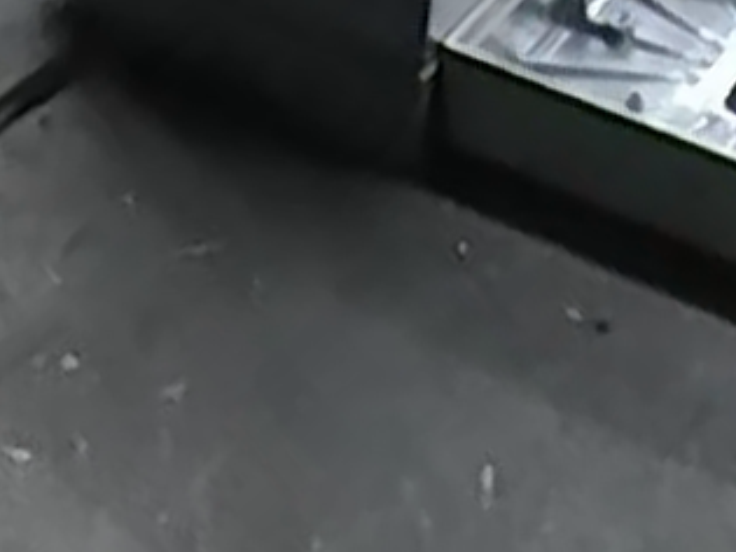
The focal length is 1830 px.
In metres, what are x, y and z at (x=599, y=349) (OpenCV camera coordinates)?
(0.056, 0.018, 0.442)

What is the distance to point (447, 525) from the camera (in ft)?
1.338

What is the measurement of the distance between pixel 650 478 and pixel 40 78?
0.206m

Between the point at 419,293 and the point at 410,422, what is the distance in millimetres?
41

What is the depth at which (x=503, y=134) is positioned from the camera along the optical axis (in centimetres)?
46.6

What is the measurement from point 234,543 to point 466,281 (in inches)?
3.80

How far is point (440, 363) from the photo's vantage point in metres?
0.442

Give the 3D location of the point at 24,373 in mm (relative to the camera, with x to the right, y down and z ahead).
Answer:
(-82, 23, 440)

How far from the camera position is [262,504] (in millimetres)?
411

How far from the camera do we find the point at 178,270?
0.462 m

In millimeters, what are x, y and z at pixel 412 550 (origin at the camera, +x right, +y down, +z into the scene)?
(10, 60, 402)

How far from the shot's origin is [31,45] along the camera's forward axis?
0.515 m

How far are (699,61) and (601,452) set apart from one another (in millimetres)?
134

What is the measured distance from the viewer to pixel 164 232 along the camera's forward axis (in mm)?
471

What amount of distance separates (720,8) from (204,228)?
0.531ft

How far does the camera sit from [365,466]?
0.419m

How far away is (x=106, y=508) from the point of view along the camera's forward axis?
16.32 inches
